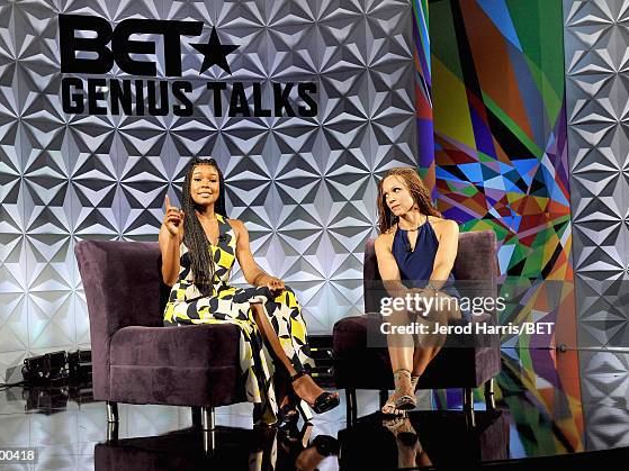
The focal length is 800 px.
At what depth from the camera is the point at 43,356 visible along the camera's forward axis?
630 centimetres

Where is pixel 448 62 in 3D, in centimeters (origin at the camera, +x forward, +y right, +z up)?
(777, 129, 167)

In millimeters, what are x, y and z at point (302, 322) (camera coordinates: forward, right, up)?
(4000, -62, -431)

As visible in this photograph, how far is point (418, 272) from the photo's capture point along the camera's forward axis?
3.91 meters

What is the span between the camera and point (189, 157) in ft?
23.4

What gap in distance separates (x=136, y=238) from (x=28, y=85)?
155cm

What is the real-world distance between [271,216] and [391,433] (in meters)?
4.00

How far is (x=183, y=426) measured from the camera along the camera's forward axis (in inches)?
158

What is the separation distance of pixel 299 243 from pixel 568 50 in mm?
3010

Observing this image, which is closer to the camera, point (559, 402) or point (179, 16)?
point (559, 402)

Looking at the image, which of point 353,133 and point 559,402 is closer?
point 559,402

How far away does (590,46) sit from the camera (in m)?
7.29

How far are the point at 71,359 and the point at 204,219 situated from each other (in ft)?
9.43

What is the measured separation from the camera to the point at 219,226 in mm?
4244

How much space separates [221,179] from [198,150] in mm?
2963

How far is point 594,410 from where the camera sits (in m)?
3.92

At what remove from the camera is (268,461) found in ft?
9.93

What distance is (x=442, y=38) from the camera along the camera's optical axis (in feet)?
25.6

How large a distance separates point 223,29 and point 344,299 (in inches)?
105

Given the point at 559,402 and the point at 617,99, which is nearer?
the point at 559,402

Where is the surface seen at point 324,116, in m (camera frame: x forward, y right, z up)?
(7.33, 0.09, 1.09)
